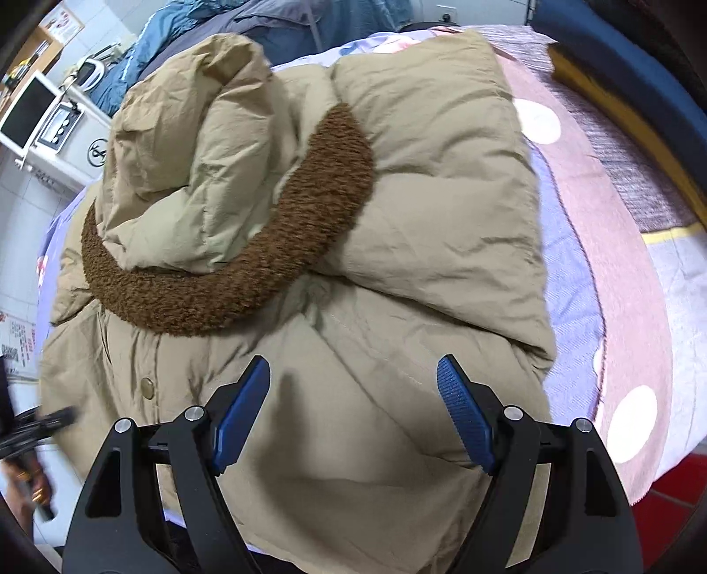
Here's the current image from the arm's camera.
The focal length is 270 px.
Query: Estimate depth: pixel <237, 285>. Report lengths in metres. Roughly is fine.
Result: 0.15
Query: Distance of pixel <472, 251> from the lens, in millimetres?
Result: 132
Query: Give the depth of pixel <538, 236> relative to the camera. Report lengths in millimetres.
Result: 134
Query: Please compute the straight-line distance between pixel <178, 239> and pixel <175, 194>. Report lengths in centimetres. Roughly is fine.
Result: 4
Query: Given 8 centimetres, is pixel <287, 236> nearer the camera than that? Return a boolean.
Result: False
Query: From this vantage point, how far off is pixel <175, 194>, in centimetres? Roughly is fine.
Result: 15
